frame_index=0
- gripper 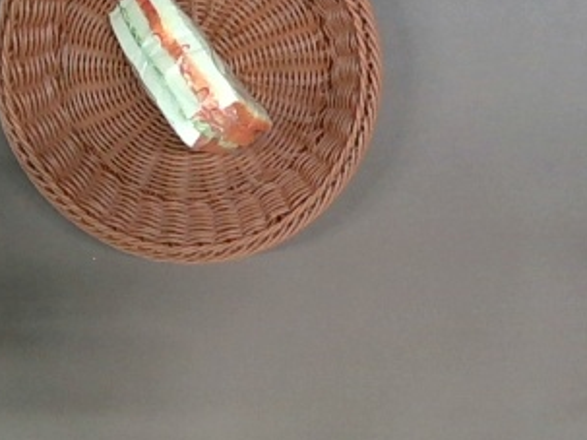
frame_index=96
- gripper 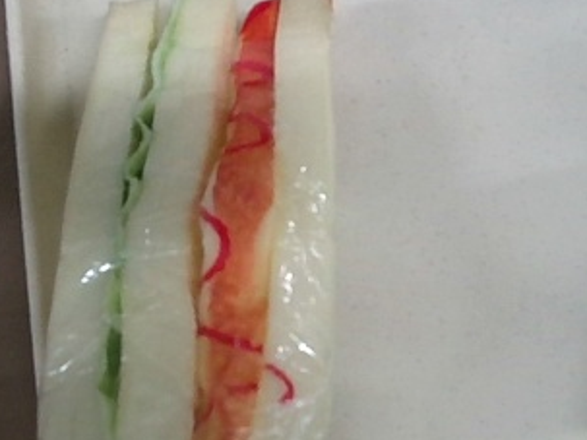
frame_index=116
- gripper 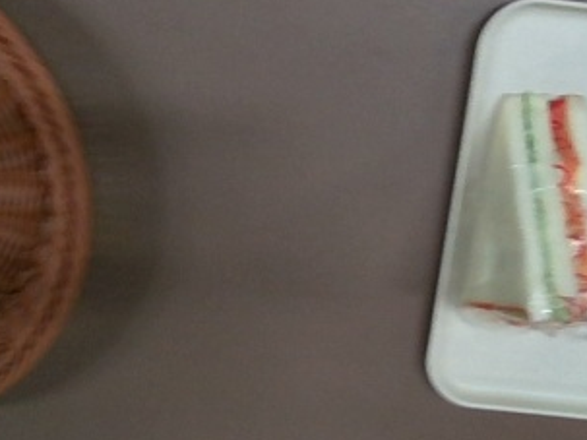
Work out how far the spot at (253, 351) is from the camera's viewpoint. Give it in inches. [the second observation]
About 4.5in.
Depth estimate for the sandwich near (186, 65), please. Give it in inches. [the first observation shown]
About 20.0in.
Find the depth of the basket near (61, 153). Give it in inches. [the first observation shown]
About 23.6in.
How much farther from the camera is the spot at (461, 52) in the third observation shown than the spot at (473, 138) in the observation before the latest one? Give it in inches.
10.3in.
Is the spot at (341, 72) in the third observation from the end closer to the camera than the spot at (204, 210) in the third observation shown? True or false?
False.
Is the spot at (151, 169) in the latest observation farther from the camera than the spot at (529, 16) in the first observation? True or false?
False.
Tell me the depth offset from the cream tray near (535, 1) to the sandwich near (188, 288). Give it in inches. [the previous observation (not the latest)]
About -2.8in.
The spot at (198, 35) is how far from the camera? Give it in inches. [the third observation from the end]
About 20.6in.
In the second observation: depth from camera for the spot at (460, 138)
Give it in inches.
About 7.7in.
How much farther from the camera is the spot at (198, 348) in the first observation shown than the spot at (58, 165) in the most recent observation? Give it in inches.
10.5in.
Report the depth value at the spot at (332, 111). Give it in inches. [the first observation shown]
About 23.4in.
